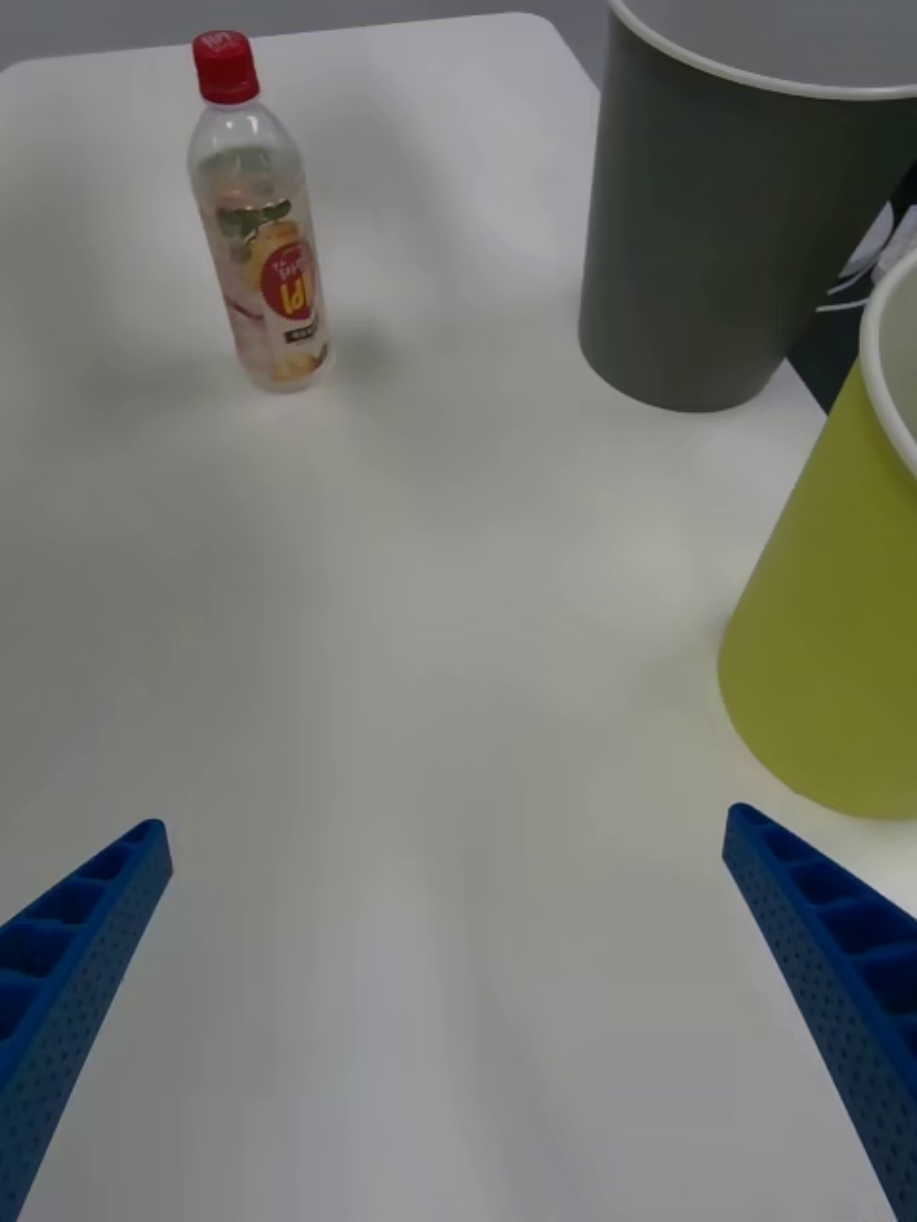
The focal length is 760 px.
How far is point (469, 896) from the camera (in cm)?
37.7
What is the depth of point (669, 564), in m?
0.49
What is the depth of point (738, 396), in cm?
55.6
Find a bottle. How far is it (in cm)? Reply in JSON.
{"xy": [262, 241], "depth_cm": 43.3}
